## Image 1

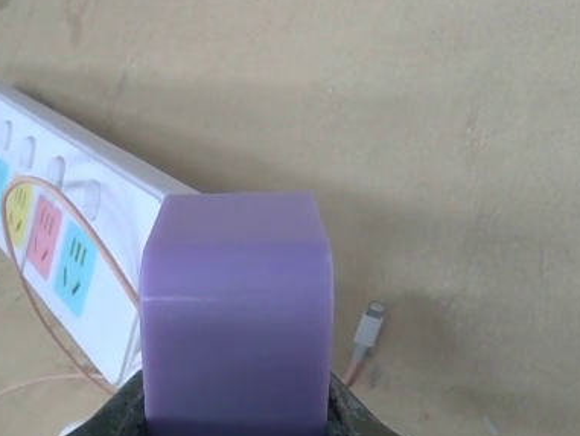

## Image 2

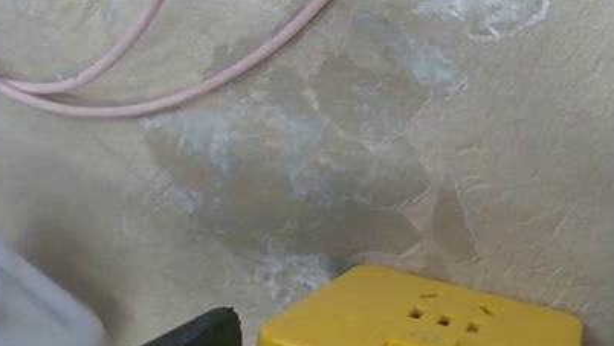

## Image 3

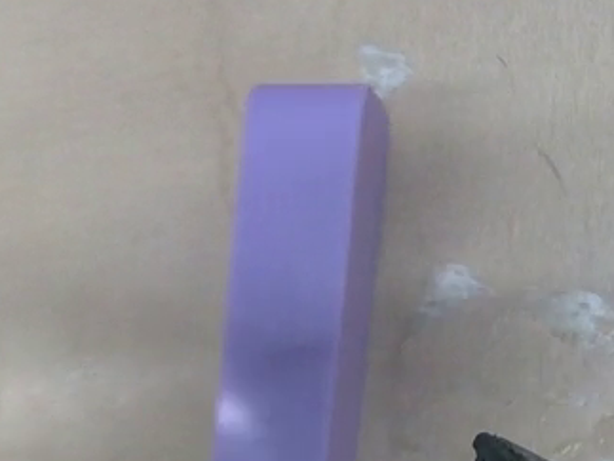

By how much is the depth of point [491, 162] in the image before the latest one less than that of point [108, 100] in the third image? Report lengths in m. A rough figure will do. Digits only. 0.12
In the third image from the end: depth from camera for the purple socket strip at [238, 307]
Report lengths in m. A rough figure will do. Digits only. 0.10
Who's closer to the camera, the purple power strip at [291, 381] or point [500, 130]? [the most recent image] purple power strip at [291, 381]
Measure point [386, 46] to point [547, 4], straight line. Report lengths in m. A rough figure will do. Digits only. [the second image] 0.04
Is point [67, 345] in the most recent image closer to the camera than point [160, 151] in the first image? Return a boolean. True
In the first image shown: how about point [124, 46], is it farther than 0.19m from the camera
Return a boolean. True
